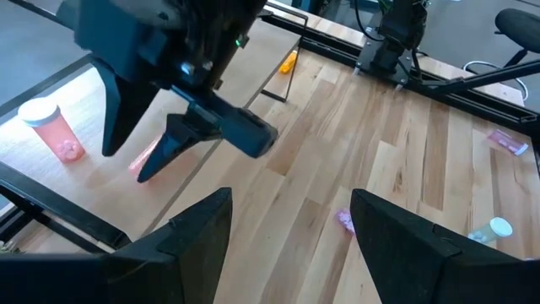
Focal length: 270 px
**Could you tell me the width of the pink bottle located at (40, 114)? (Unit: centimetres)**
Roughly 2.6 cm.

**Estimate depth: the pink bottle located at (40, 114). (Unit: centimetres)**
The depth is 22.0 cm.

